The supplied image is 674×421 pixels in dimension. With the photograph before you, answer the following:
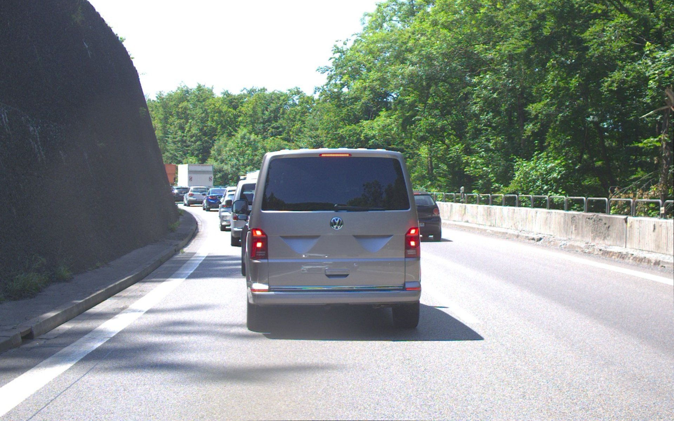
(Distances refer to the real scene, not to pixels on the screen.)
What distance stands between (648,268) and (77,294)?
11.6m

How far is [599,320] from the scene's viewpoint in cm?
1402

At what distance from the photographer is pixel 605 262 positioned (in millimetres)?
24123

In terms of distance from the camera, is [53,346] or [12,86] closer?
[53,346]

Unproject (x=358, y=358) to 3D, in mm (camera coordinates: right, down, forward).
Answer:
(214, 1354, 10793)

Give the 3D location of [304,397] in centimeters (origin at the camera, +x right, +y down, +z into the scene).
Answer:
(-22, 137, 870)

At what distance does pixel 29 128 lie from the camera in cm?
1846

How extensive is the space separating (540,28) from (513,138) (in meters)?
14.5

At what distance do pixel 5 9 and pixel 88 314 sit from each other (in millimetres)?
6800

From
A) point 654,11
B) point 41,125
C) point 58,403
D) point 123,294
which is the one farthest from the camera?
point 654,11

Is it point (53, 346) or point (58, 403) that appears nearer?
point (58, 403)

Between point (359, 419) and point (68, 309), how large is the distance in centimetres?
678

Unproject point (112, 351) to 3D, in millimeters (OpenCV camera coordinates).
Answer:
(-2080, 1350, 11271)

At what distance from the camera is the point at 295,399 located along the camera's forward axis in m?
8.62

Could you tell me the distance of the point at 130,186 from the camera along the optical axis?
91.3 ft

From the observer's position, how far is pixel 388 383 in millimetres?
9402

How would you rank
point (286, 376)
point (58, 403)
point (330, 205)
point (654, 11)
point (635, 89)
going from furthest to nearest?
1. point (654, 11)
2. point (635, 89)
3. point (330, 205)
4. point (286, 376)
5. point (58, 403)

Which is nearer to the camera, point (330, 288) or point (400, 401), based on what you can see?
point (400, 401)

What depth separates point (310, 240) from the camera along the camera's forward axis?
11970 millimetres

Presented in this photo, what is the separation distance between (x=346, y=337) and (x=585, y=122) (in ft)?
125

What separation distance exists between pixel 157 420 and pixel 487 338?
5.24 m

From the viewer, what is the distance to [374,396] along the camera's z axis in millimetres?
8830

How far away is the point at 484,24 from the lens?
63.1m
